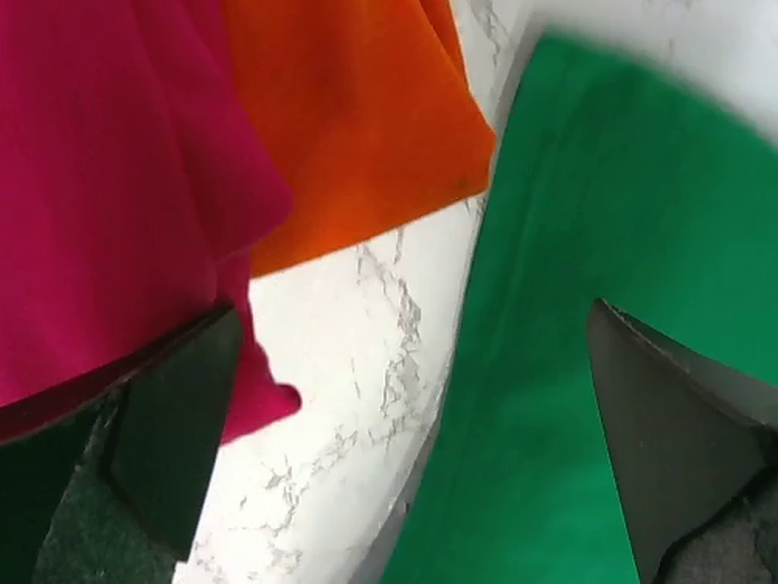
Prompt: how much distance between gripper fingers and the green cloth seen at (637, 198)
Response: Close to 0.156 meters.

